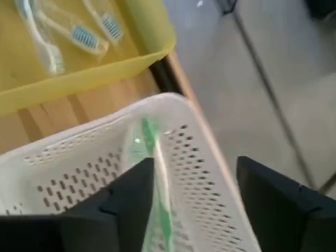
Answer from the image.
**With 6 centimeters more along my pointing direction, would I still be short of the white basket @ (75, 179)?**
yes

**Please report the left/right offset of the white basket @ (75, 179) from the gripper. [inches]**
left by 4.1 inches

